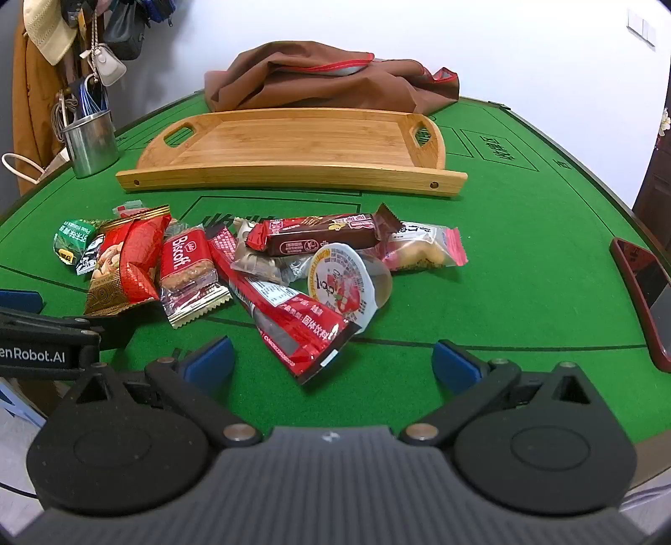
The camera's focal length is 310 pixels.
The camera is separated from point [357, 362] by six inches.
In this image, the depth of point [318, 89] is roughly seventeen inches.
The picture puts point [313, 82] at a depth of seventeen inches.
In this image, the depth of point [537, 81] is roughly twenty-eight inches.
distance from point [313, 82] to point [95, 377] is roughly nineteen inches
